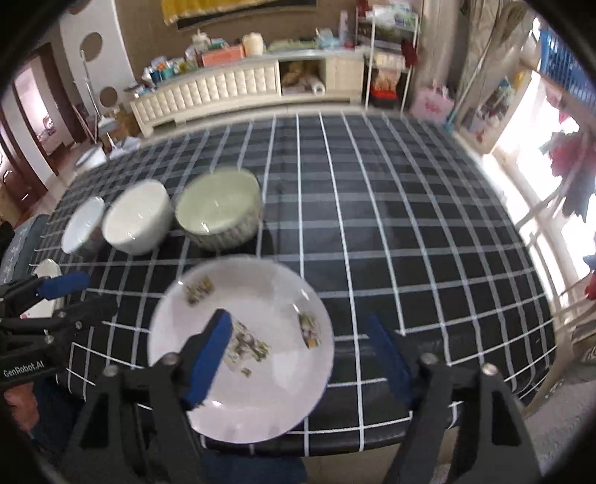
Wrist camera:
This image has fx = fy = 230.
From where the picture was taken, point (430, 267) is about 9.7 inches away.
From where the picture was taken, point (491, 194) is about 12.4 inches away.
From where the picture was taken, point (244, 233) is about 9.4 inches away.
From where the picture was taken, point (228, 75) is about 44.9 inches away.
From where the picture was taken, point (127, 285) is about 9.9 inches away.
